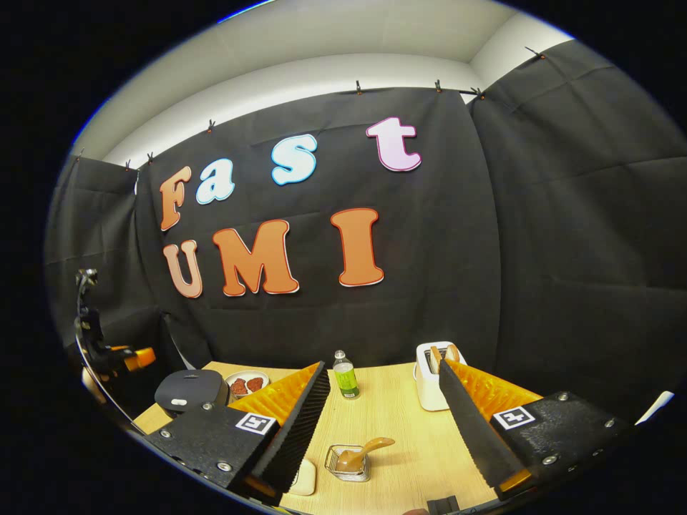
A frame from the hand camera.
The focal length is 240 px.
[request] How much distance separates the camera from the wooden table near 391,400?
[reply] 558 millimeters
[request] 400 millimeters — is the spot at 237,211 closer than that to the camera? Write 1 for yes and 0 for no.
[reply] 0
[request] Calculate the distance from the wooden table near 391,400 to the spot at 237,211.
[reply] 970 millimeters
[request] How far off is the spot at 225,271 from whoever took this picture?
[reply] 896 millimeters
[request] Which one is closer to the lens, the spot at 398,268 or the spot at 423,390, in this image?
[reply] The spot at 423,390
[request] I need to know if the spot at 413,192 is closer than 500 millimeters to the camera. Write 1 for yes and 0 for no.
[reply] 0
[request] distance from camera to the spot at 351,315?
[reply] 858 millimeters
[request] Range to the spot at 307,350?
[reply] 901 millimeters
